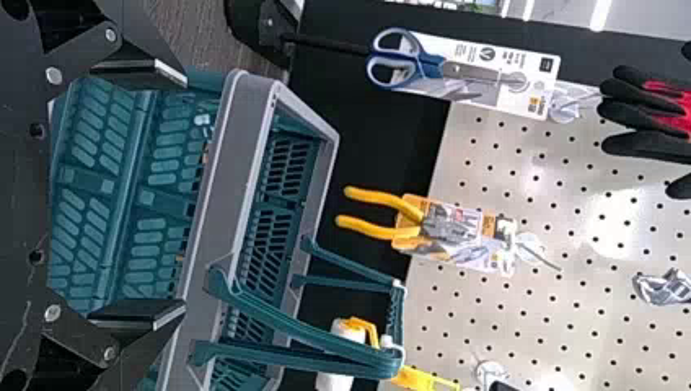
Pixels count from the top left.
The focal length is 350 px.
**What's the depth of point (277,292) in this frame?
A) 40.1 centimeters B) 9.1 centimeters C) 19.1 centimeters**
A)

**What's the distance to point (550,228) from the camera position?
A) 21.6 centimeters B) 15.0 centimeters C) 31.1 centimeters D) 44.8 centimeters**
D)

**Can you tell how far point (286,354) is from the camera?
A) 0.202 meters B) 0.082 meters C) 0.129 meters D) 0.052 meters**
A)

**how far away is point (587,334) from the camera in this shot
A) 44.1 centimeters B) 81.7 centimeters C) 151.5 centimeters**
A)

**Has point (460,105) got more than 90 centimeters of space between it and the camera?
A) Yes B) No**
B)

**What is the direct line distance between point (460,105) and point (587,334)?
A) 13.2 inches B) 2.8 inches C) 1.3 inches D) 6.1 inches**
A)

